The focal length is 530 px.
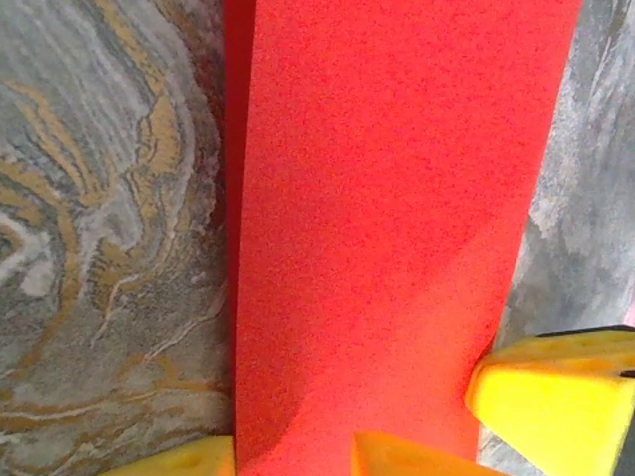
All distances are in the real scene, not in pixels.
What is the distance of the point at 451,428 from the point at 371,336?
0.063 meters

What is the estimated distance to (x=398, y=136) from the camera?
10.0 cm

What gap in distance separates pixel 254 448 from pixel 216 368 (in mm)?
21

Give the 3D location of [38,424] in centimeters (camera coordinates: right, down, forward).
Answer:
(-3.6, 2.4, 6.4)

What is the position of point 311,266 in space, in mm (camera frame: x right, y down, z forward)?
(-1, 5, 93)

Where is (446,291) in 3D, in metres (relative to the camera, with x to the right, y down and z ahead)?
(0.031, 0.013, 0.130)

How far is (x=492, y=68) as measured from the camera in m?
0.117

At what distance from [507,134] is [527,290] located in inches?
2.50

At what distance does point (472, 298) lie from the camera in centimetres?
14.1

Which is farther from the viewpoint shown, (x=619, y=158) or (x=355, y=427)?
(x=619, y=158)

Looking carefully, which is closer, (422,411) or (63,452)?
(63,452)

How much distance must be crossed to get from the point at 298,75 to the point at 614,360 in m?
0.123

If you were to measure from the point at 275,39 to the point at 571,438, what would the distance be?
0.123 metres

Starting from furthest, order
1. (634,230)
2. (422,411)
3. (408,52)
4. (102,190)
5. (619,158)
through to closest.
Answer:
(634,230), (619,158), (422,411), (408,52), (102,190)

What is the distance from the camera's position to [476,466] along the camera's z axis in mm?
75

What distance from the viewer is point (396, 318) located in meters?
0.117

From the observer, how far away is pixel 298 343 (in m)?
0.096

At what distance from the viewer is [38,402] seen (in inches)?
2.49

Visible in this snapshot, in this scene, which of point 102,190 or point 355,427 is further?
point 355,427

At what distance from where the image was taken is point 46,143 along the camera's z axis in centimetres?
5.7

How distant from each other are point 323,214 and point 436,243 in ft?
0.130

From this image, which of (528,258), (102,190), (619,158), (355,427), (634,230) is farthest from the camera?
(634,230)

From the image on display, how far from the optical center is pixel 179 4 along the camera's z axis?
0.214 ft
